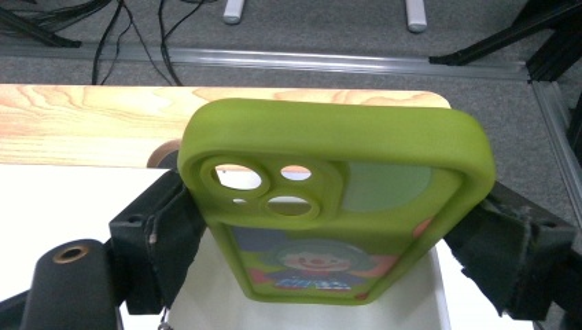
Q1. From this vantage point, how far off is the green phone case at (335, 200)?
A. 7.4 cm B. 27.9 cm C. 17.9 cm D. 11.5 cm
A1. A.

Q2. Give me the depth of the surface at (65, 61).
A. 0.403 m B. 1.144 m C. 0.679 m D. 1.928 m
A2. B.

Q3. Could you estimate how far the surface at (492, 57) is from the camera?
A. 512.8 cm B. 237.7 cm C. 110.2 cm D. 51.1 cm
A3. C.

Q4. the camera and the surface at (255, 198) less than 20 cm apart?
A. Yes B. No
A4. A.

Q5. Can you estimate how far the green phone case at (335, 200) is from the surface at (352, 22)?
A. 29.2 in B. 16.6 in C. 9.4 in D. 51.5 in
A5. D.

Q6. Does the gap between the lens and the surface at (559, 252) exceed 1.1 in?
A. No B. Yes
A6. B.

